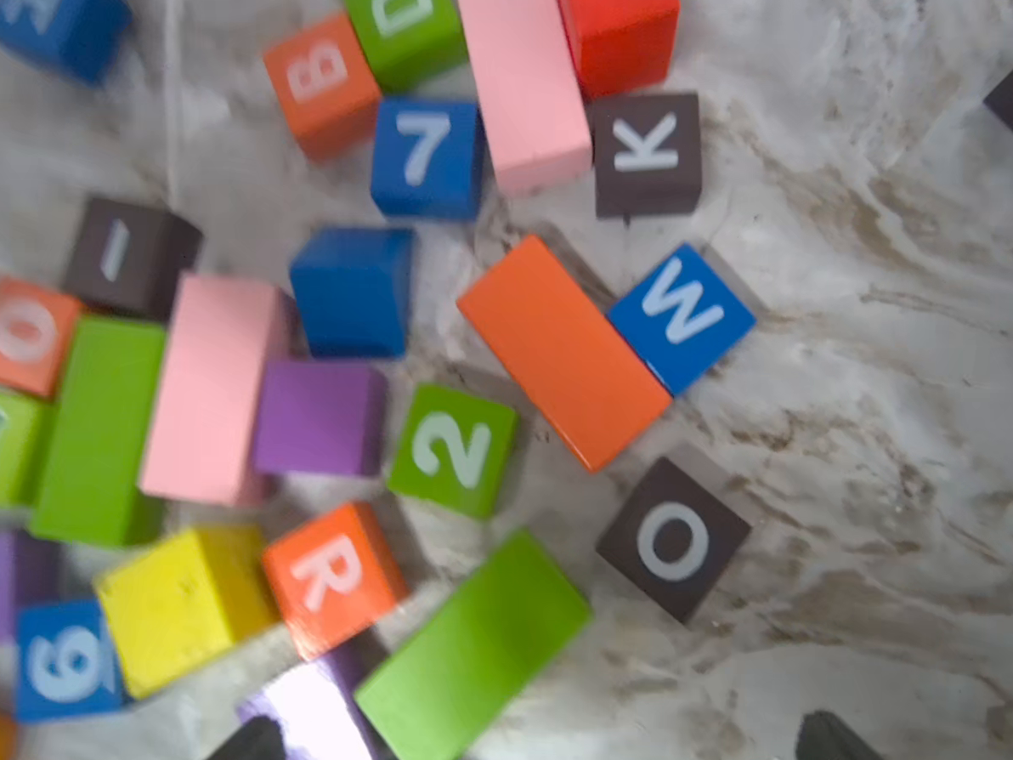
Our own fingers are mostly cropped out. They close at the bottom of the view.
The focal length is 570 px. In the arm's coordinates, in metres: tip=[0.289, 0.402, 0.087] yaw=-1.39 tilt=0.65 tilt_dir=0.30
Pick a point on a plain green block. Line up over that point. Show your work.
Plain green block: pixel (444, 686)
Going straight down, the gripper lands at: (566, 662)
Error right in the picture: about -0.030 m
Error up in the picture: about -0.004 m
Picture right, in the arm's axes = (cos(yaw), sin(yaw)) = (cos(-1.39), sin(-1.39)) = (0.180, -0.984)
Picture up, in the arm's axes = (-sin(yaw), cos(yaw)) = (0.984, 0.180)
Move = error right * picture right + error up * picture up = -0.030 * (0.180, -0.984) + (-0.004) * (0.984, 0.180) = (-0.009, 0.029) m
New position = tip + move = (0.289, 0.402) + (-0.009, 0.029) = (0.280, 0.431) m
Distance to move = sqrt((-0.009)^2 + 0.029^2) = 0.030 m
Lined up before the move (within 0.02 m)? 0.030 >= 0.02, so no
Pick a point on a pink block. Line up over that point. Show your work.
Pink block: pixel (529, 94)
Going straight down, the gripper lands at: (566, 662)
Error right in the picture: about -0.010 m
Error up in the picture: about 0.149 m
Picture right, in the arm's axes = (cos(yaw), sin(yaw)) = (cos(-1.39), sin(-1.39)) = (0.180, -0.984)
Picture up, in the arm's axes = (-sin(yaw), cos(yaw)) = (0.984, 0.180)
Move = error right * picture right + error up * picture up = -0.010 * (0.180, -0.984) + 0.149 * (0.984, 0.180) = (0.145, 0.037) m
New position = tip + move = (0.289, 0.402) + (0.145, 0.037) = (0.434, 0.439) m
Distance to move = sqrt(0.145^2 + 0.037^2) = 0.150 m
Lined up before the move (within 0.02 m)? 0.150 >= 0.02, so no
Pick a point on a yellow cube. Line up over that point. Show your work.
Yellow cube: pixel (189, 598)
Going straight down, the gripper lands at: (566, 662)
Error right in the picture: about -0.090 m
Error up in the picture: about 0.018 m
Picture right, in the arm's axes = (cos(yaw), sin(yaw)) = (cos(-1.39), sin(-1.39)) = (0.180, -0.984)
Picture up, in the arm's axes = (-sin(yaw), cos(yaw)) = (0.984, 0.180)
Move = error right * picture right + error up * picture up = -0.090 * (0.180, -0.984) + 0.018 * (0.984, 0.180) = (0.002, 0.092) m
New position = tip + move = (0.289, 0.402) + (0.002, 0.092) = (0.291, 0.494) m
Distance to move = sqrt(0.002^2 + 0.092^2) = 0.092 m
Lined up before the move (within 0.02 m)? 0.092 >= 0.02, so no
